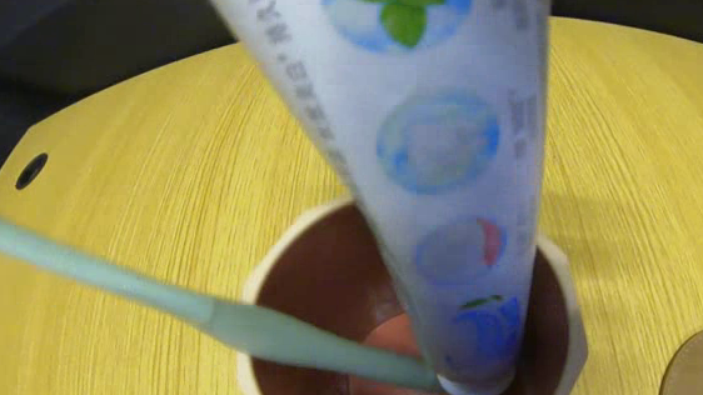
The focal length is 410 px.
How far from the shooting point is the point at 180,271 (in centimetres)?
27.7

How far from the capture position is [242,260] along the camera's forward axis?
27.1 centimetres

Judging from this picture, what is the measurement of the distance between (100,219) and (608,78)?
521mm

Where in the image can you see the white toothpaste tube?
(418, 95)

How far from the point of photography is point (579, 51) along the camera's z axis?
1.185 ft

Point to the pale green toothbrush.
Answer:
[111, 276]

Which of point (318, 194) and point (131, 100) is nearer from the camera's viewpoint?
point (318, 194)

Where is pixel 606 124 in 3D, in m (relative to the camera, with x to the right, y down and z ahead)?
(0.208, -0.086, 0.291)

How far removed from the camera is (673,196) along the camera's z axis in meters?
0.233

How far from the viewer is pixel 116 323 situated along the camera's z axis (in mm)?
262

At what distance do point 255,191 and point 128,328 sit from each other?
0.504 feet

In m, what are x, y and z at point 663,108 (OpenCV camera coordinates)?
(0.288, -0.127, 0.300)

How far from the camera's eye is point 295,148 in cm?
33.5

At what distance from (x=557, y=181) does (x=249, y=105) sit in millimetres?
298

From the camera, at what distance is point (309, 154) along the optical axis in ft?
1.070

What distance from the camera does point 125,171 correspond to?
382mm

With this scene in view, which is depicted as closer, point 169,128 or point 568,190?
point 568,190

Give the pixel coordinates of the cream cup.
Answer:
(312, 394)

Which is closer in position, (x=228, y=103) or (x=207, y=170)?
(x=207, y=170)

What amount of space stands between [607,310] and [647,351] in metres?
0.039
